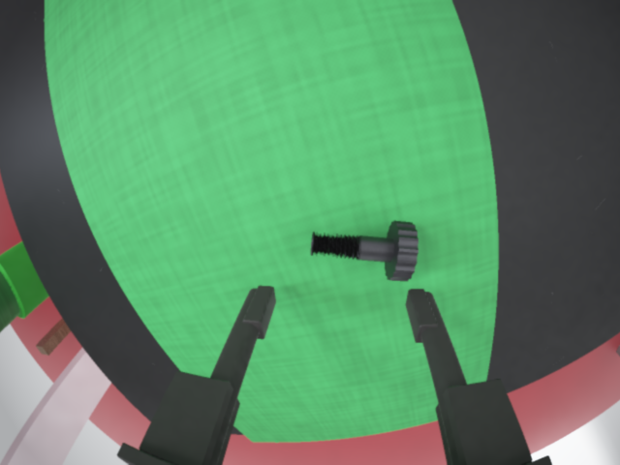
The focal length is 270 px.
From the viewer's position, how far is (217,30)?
104 mm

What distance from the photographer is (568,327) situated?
156 millimetres

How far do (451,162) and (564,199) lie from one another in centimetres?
9.1

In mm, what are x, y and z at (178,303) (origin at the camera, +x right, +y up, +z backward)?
(-92, -49, -171)

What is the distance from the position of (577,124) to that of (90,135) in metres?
0.308

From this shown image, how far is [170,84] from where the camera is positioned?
0.381ft

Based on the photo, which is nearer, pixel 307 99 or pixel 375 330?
pixel 307 99

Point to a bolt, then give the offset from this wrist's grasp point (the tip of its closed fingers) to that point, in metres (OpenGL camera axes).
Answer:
(376, 249), offset (0.014, 0.027, 0.021)

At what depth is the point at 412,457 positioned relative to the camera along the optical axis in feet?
5.694

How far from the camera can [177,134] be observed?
0.126 meters

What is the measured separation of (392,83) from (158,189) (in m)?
0.136

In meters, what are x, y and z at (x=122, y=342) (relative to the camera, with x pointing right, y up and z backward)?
(-0.182, -0.104, -0.204)

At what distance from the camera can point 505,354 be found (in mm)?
169

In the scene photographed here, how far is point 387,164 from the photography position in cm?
12.4

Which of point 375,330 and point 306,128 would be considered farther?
point 375,330

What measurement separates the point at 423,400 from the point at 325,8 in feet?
0.945

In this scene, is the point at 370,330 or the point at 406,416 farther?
the point at 406,416

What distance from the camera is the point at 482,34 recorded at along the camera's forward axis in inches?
3.59
